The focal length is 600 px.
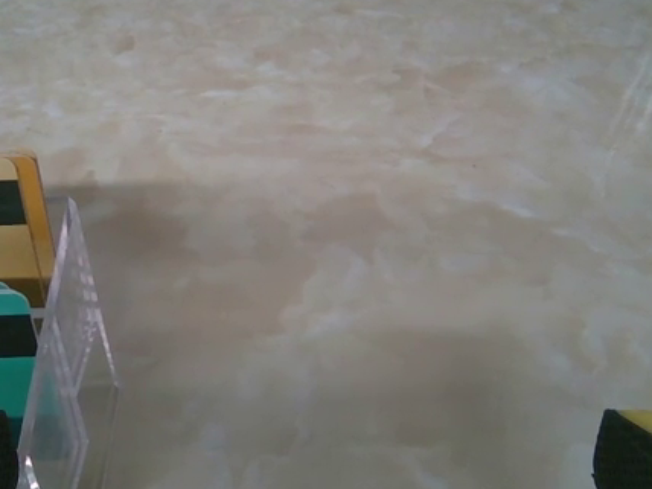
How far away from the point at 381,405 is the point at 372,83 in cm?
17.9

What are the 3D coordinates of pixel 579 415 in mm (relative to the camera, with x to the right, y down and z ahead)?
(80, 54, 195)

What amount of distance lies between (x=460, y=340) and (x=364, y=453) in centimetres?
5.3

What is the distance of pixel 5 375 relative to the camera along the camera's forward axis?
14.5 centimetres

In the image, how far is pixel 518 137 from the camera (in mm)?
284

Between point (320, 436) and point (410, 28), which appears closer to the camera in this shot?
point (320, 436)

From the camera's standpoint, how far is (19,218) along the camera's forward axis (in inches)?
6.06

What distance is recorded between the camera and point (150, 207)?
0.25 m

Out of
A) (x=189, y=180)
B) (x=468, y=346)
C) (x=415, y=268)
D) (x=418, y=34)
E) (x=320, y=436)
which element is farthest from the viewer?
(x=418, y=34)

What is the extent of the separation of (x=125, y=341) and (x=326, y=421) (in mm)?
74

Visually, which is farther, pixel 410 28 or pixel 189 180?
pixel 410 28

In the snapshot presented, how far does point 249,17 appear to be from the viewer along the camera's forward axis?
1.149 feet

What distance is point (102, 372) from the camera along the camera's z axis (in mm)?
198

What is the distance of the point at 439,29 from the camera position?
0.35 metres

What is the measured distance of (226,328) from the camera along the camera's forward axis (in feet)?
0.69

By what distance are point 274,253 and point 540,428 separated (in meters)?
0.11

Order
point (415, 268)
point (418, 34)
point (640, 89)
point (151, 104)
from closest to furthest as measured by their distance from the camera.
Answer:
point (415, 268) → point (151, 104) → point (640, 89) → point (418, 34)

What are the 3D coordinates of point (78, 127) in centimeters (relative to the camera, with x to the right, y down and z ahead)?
(-11.9, -5.6, 27.9)

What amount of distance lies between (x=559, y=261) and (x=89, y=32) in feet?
0.92

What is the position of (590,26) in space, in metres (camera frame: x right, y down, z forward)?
(0.158, -0.130, 0.355)

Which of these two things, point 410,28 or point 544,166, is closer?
point 544,166

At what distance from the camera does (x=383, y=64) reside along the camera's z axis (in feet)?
1.05

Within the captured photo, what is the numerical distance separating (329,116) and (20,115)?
0.15m
